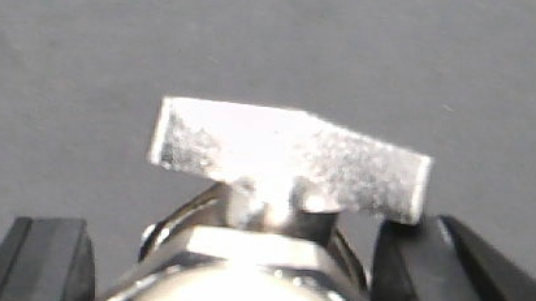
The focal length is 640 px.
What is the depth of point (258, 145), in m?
0.106
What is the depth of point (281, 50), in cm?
68.3
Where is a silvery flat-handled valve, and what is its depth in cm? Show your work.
Position in the image: (286, 162)
Opposite edges: (149, 154), (426, 184)
Apparent span = sqrt((426 - 149)^2 + (184 - 154)^2) = 279 px
Physical span: about 4.5 cm
Depth = focal length * physical span / apparent span = 640 * 4.5 / 279 = 10.3 cm
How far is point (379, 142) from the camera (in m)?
0.104
